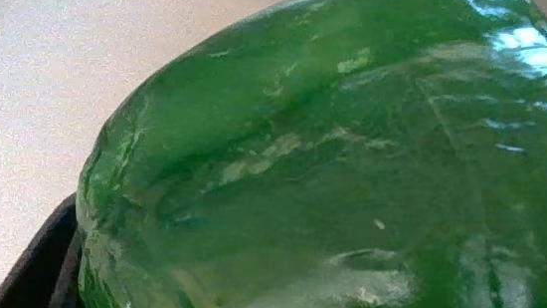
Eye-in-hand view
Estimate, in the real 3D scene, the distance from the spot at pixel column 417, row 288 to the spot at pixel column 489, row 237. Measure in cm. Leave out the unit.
1.0

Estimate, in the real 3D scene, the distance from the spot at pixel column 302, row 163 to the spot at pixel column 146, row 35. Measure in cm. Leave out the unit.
12.8

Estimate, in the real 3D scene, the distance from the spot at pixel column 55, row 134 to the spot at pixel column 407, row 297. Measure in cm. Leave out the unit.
12.5

